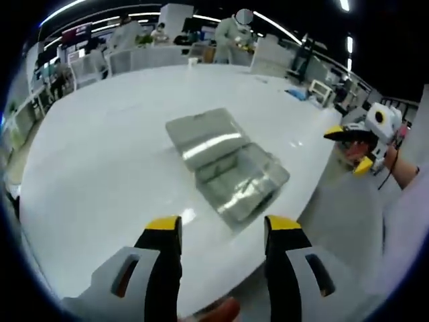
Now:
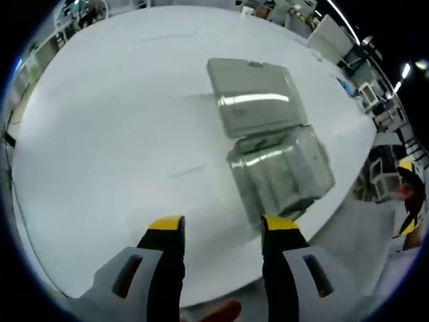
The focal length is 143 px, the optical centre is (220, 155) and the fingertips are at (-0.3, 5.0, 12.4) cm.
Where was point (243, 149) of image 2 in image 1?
[205, 177]
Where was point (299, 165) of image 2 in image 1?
[255, 174]
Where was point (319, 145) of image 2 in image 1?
[266, 153]
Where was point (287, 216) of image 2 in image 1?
[254, 213]
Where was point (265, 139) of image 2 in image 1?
[218, 164]
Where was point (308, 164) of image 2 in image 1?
[261, 171]
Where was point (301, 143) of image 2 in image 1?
[251, 158]
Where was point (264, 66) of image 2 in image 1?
[206, 113]
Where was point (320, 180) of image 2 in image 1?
[275, 178]
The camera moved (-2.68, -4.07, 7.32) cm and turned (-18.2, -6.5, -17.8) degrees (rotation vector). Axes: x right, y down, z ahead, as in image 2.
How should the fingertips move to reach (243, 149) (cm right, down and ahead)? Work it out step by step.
Match in image 1: (205, 177)
Lens distortion: small
With the camera's turn undone = (205, 177) rotated by (18.2, 6.5, 17.8) degrees = (222, 129)
Parallax in x = 222 − 243 = -21 px
Pixels from centre = 222 − 220 = 2 px
Depth = (focal length × move right − pixels from centre × move ahead) ÷ parallax = (143 × (-2.68) − 2 × 7.32) ÷ (-21) = (-383.24 − 14.64) ÷ (-21) = -397.88 ÷ (-21) = 18.9 cm
Right of the camera = (x − centre x) × depth ÷ focal length = (243 − 220) × 18.9 ÷ 143 = 3.0 cm
Down from the camera = (y − centre y) × depth ÷ focal length = (149 − 155) × 18.9 ÷ 143 = -0.8 cm
From the fingertips = (right, down, depth) − fingertips = (3.0, -0.8, 18.9) − (-0.3, 5.0, 12.4) = (3.3, -5.8, 6.5) cm
Between the fingers? no
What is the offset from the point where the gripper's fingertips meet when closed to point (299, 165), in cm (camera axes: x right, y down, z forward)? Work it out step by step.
Match in image 1: (255, 174)
Lens distortion: too large to triangulate
Depth ≈ 20.0 cm
Right of the camera ≈ 12.5 cm
Down from the camera ≈ 1.5 cm
From the fingertips = (right, down, depth) − fingertips = (12.5, 1.5, 20.0) − (-0.3, 5.0, 12.4) = (12.8, -3.5, 7.6) cm
Between the fingers? no
